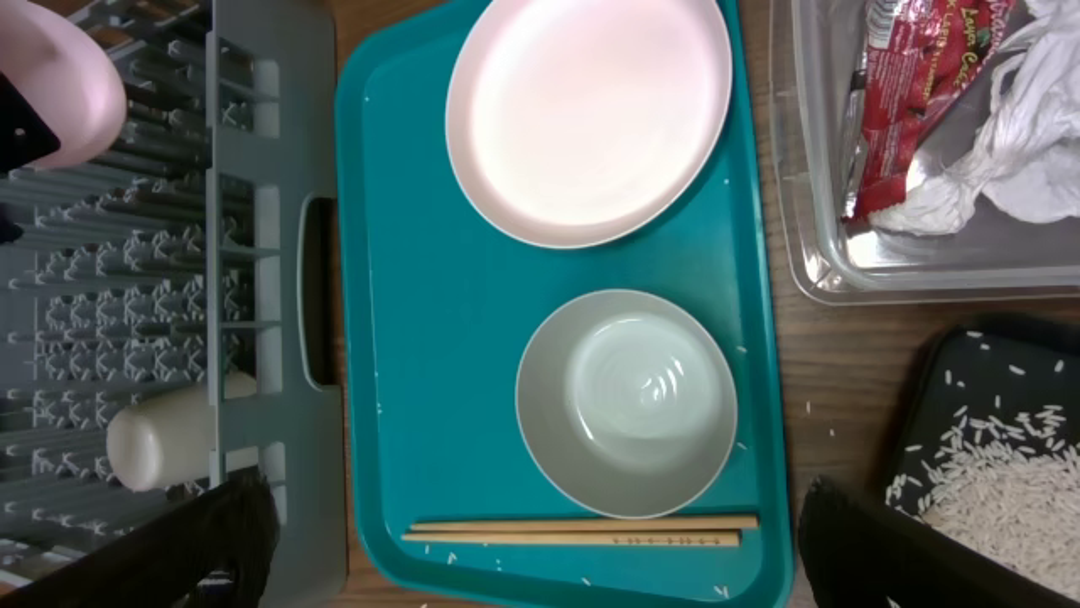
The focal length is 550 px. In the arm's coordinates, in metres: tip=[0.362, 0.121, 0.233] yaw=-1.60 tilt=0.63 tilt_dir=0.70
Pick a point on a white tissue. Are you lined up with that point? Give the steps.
White tissue: pixel (1018, 168)
Where the gripper would land if lowered vertically: (717, 377)
Error right in the picture ≈ 0.128 m
Error up in the picture ≈ 0.099 m
Picture right, in the arm's axes = (cos(yaw), sin(yaw)) = (cos(-1.60), sin(-1.60)) = (-0.029, -1.000)
Picture up, in the arm's axes = (-sin(yaw), cos(yaw)) = (1.000, -0.029)
Move = error right * picture right + error up * picture up = 0.128 * (-0.029, -1.000) + 0.099 * (1.000, -0.029) = (0.095, -0.131) m
New position = tip + move = (0.362, 0.121) + (0.095, -0.131) = (0.457, -0.010) m
Length of the move = sqrt(0.095^2 + (-0.131)^2) = 0.162 m
Lined up (within 0.02 m)? 0.162 >= 0.02, so no
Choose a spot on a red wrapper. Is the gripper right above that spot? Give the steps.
Red wrapper: pixel (932, 36)
Where the gripper would land if lowered vertically: (717, 377)
Error right in the picture ≈ 0.097 m
Error up in the picture ≈ 0.163 m
Picture right, in the arm's axes = (cos(yaw), sin(yaw)) = (cos(-1.60), sin(-1.60)) = (-0.029, -1.000)
Picture up, in the arm's axes = (-sin(yaw), cos(yaw)) = (1.000, -0.029)
Move = error right * picture right + error up * picture up = 0.097 * (-0.029, -1.000) + 0.163 * (1.000, -0.029) = (0.160, -0.102) m
New position = tip + move = (0.362, 0.121) + (0.160, -0.102) = (0.522, 0.019) m
Length of the move = sqrt(0.160^2 + (-0.102)^2) = 0.190 m
Lined up (within 0.02 m)? 0.190 >= 0.02, so no
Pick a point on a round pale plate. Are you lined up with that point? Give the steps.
Round pale plate: pixel (591, 83)
Where the gripper would land if lowered vertically: (717, 377)
Error right in the picture ≈ -0.078 m
Error up in the picture ≈ 0.181 m
Picture right, in the arm's axes = (cos(yaw), sin(yaw)) = (cos(-1.60), sin(-1.60)) = (-0.029, -1.000)
Picture up, in the arm's axes = (-sin(yaw), cos(yaw)) = (1.000, -0.029)
Move = error right * picture right + error up * picture up = -0.078 * (-0.029, -1.000) + 0.181 * (1.000, -0.029) = (0.183, 0.073) m
New position = tip + move = (0.362, 0.121) + (0.183, 0.073) = (0.545, 0.194) m
Length of the move = sqrt(0.183^2 + 0.073^2) = 0.197 m
Lined up (within 0.02 m)? 0.197 >= 0.02, so no
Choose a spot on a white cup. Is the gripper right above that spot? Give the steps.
White cup: pixel (159, 439)
Where the gripper would land if lowered vertically: (717, 377)
Error right in the picture ≈ -0.336 m
Error up in the picture ≈ -0.049 m
Picture right, in the arm's axes = (cos(yaw), sin(yaw)) = (cos(-1.60), sin(-1.60)) = (-0.029, -1.000)
Picture up, in the arm's axes = (-sin(yaw), cos(yaw)) = (1.000, -0.029)
Move = error right * picture right + error up * picture up = -0.336 * (-0.029, -1.000) + (-0.049) * (1.000, -0.029) = (-0.039, 0.337) m
New position = tip + move = (0.362, 0.121) + (-0.039, 0.337) = (0.323, 0.458) m
Length of the move = sqrt((-0.039)^2 + 0.337^2) = 0.339 m
Lined up (within 0.02 m)? 0.339 >= 0.02, so no
